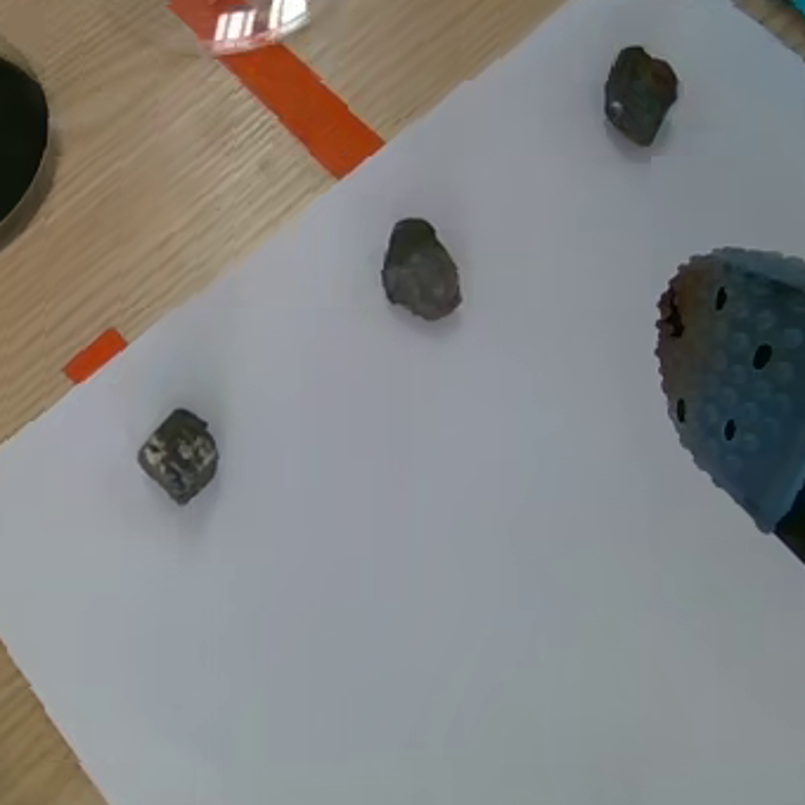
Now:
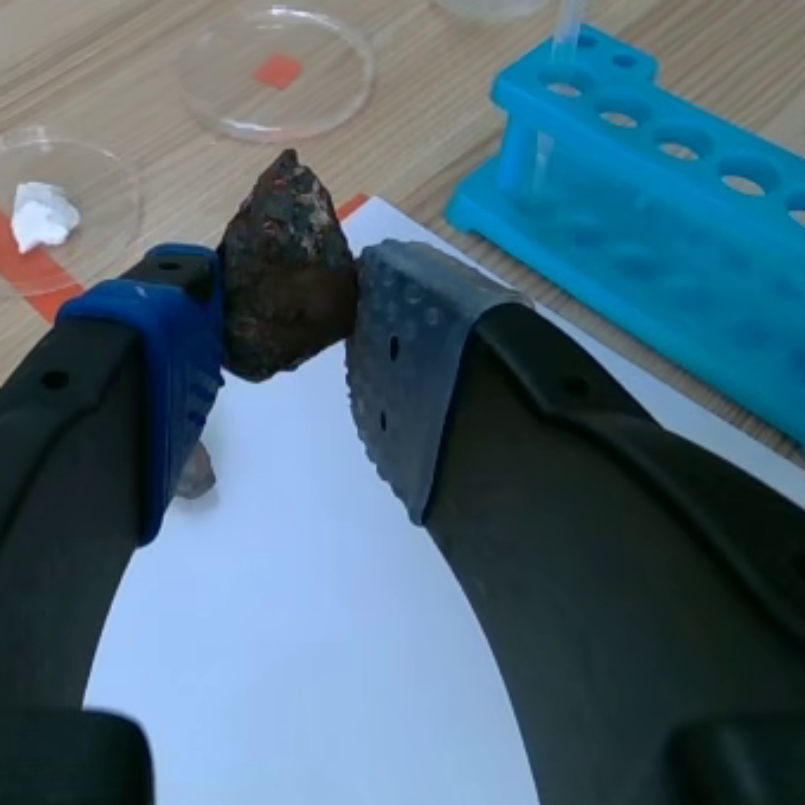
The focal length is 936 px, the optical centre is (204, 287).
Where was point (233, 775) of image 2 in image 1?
[483, 620]
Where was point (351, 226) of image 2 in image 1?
out of view
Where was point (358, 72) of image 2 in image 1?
out of view
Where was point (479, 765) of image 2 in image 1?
[749, 631]
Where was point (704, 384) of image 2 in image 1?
out of view
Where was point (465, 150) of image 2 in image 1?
out of view
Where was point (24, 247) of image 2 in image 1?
out of view
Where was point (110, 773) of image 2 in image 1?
on the gripper
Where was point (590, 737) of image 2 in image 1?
on the gripper
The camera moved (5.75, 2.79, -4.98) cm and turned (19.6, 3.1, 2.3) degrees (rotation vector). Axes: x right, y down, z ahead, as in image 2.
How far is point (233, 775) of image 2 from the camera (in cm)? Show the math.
Match in image 1: (483, 620)
Lens distortion: small
Without the rotation = (483, 620) rotated by (-19.6, -3.1, -2.3) degrees = (503, 1025)
Parallax in x = 503 - 233 = 270 px
Pixels from centre = 503 - 204 = 299 px
Depth = (focal length * move right - pixels from centre * move ahead) / parallax = (936 * 5.75 - 299 * (-4.98)) / 270 = (5382 - (-1489.02)) / 270 = 6871.02 / 270 = 25.4 cm
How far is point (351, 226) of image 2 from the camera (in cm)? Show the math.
Match in image 1: out of view, so can't triangulate
Depth by eye ~ 37.9 cm
